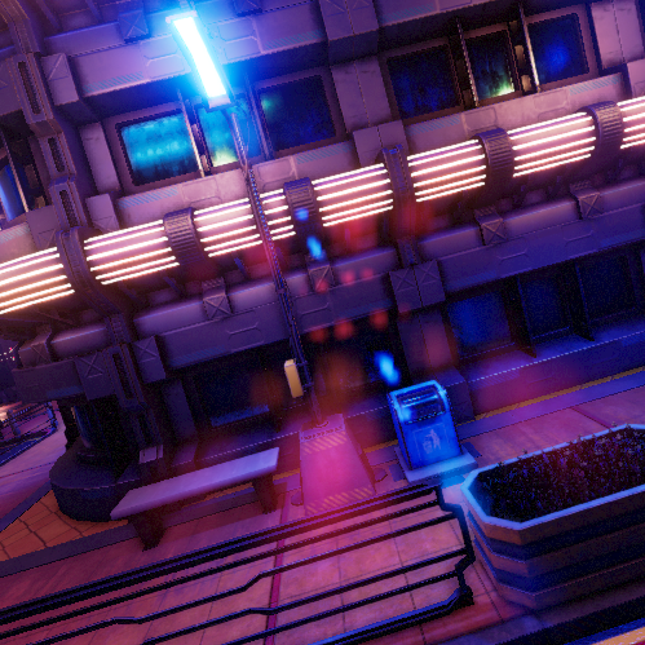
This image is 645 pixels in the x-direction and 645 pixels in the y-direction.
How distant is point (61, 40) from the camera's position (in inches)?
262

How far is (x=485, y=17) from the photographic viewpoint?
275 inches

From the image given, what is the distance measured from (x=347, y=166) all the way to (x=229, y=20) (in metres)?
3.03

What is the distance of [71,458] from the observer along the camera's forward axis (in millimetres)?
9577

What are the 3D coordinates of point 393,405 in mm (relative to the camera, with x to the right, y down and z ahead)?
(1083, 1221, 6222)

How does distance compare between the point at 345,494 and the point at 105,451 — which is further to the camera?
the point at 105,451

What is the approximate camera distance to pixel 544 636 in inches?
138

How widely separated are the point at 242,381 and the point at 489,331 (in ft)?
16.3

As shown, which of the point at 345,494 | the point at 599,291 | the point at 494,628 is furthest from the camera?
the point at 599,291

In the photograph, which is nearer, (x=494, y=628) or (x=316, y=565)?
(x=494, y=628)

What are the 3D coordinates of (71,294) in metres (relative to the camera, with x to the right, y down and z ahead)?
(-3.88, -0.47, 6.68)

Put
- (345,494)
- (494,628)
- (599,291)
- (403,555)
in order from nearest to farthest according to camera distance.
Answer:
(494,628), (403,555), (345,494), (599,291)

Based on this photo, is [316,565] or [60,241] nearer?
[316,565]

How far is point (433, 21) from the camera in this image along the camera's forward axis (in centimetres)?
683

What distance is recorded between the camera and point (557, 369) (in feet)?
24.7

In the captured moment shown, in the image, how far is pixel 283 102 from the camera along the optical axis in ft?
24.6

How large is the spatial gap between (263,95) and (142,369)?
5.34 meters

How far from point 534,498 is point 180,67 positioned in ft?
25.7

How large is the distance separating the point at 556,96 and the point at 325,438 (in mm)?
7062

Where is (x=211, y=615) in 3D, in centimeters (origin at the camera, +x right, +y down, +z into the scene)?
(-121, 322, 484)

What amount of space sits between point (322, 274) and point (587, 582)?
5.22 metres

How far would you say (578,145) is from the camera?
6.22 metres

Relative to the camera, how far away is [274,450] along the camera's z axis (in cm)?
685
